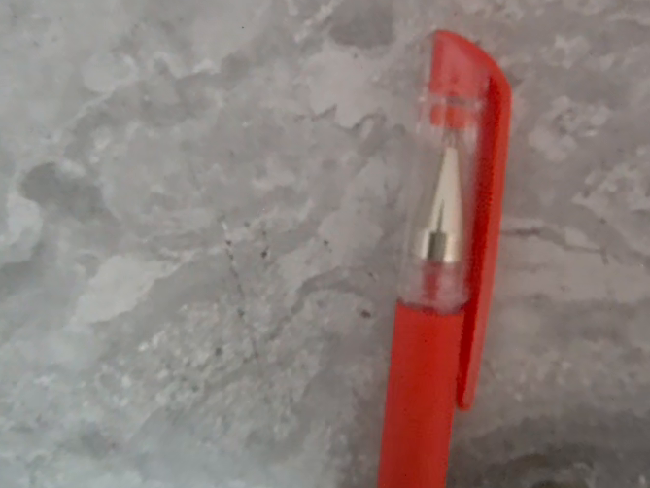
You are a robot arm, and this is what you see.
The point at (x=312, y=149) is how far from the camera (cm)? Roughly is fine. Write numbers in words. ten centimetres
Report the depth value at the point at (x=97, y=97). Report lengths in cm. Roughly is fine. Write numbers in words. eleven centimetres
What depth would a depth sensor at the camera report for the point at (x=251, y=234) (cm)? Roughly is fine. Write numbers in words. eleven centimetres
